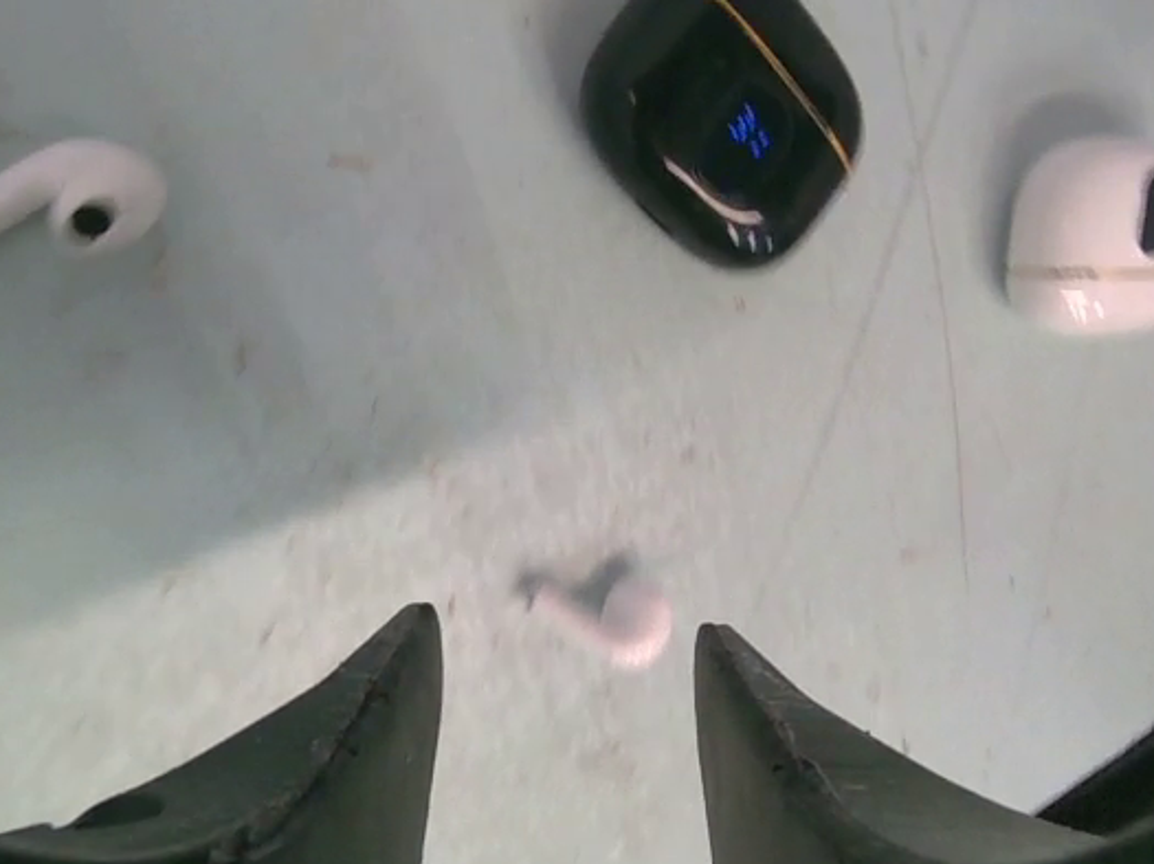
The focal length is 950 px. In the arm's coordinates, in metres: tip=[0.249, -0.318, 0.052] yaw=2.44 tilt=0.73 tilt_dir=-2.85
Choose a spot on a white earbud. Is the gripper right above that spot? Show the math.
White earbud: at (89, 181)
Where the gripper would land: (465, 559)
Error right in the picture ≈ -0.059 m
Error up in the picture ≈ 0.070 m
Picture right, in the arm's axes = (cos(yaw), sin(yaw)) = (cos(2.44), sin(2.44)) = (-0.764, 0.645)
Picture up, in the arm's axes = (-sin(yaw), cos(yaw)) = (-0.645, -0.764)
Move = error right × picture right + error up × picture up = -0.059 × (-0.764, 0.645) + 0.070 × (-0.645, -0.764) = (0.000, -0.092) m
Target = tip + move = (0.249, -0.318) + (0.000, -0.092) = (0.249, -0.410) m
Distance to move = √(0.000² + (-0.092)²) = 0.092 m
Lined up (within 0.02 m)? 0.092 ≥ 0.02, so no
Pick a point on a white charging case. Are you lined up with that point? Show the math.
White charging case: at (1111, 209)
Where the gripper would land: (465, 559)
Error right in the picture ≈ 0.145 m
Error up in the picture ≈ 0.068 m
Picture right, in the arm's axes = (cos(yaw), sin(yaw)) = (cos(2.44), sin(2.44)) = (-0.764, 0.645)
Picture up, in the arm's axes = (-sin(yaw), cos(yaw)) = (-0.645, -0.764)
Move = error right × picture right + error up × picture up = 0.145 × (-0.764, 0.645) + 0.068 × (-0.645, -0.764) = (-0.155, 0.042) m
Target = tip + move = (0.249, -0.318) + (-0.155, 0.042) = (0.094, -0.276) m
Distance to move = √((-0.155)² + 0.042²) = 0.161 m
Lined up (within 0.02 m)? 0.161 ≥ 0.02, so no
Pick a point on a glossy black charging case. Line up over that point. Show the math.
Glossy black charging case: at (717, 100)
Where the gripper would land: (465, 559)
Error right in the picture ≈ 0.040 m
Error up in the picture ≈ 0.085 m
Picture right, in the arm's axes = (cos(yaw), sin(yaw)) = (cos(2.44), sin(2.44)) = (-0.764, 0.645)
Picture up, in the arm's axes = (-sin(yaw), cos(yaw)) = (-0.645, -0.764)
Move = error right × picture right + error up × picture up = 0.040 × (-0.764, 0.645) + 0.085 × (-0.645, -0.764) = (-0.085, -0.039) m
Target = tip + move = (0.249, -0.318) + (-0.085, -0.039) = (0.164, -0.357) m
Distance to move = √((-0.085)² + (-0.039)²) = 0.094 m
Lined up already (within 0.02 m)? 0.094 ≥ 0.02, so no
